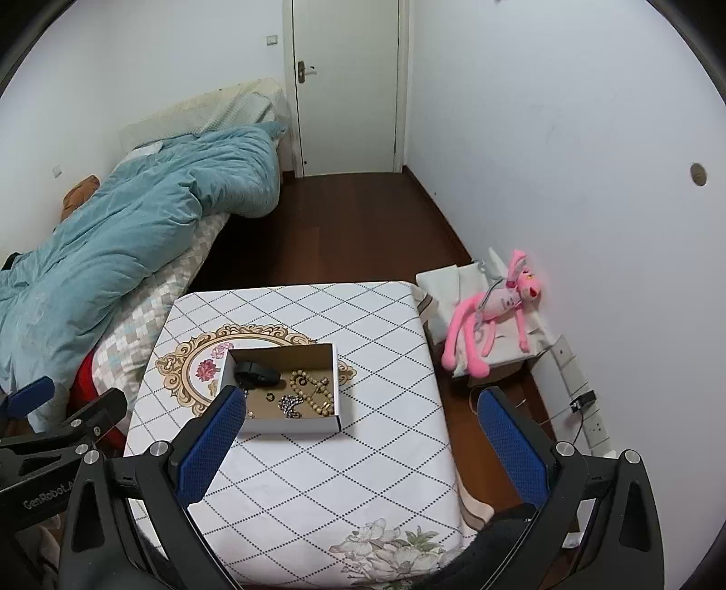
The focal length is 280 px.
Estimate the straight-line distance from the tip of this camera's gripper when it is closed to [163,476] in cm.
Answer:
9.6

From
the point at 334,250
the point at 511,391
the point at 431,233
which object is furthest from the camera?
the point at 431,233

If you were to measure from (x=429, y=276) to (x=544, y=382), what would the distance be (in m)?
0.547

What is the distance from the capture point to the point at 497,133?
817 millimetres

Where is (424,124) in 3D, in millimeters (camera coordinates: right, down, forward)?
(421, -1224, 1539)

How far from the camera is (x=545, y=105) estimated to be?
0.526m

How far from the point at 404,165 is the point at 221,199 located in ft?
5.941

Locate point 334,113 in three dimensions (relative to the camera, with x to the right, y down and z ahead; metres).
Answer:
(-0.211, -1.516, 1.785)

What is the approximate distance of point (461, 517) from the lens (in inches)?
11.52

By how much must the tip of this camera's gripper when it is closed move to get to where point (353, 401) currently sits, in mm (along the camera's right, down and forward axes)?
(-14, 111, 295)

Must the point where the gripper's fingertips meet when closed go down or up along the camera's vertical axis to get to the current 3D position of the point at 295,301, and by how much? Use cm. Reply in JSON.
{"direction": "up", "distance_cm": 5.2}

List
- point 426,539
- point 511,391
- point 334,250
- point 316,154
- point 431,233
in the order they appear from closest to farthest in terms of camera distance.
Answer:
point 426,539, point 511,391, point 334,250, point 431,233, point 316,154

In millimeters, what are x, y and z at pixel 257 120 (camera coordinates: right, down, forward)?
(-751, -1362, 1587)

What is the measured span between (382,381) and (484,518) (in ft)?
0.956

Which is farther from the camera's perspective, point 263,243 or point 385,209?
point 385,209

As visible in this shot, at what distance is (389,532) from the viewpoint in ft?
0.931

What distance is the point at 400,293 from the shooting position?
588mm

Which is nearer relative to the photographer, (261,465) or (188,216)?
(261,465)

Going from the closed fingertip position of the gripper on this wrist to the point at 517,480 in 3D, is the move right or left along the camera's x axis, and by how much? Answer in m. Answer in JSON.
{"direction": "right", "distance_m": 0.050}

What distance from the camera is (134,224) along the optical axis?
1.683 ft

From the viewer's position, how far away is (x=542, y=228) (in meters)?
0.710

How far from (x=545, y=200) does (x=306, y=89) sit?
1.892 m

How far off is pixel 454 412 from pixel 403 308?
0.500 metres

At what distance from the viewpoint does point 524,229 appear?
80.3cm

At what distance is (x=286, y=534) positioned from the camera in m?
0.277

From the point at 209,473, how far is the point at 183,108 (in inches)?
97.50

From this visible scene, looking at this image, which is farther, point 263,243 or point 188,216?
point 263,243
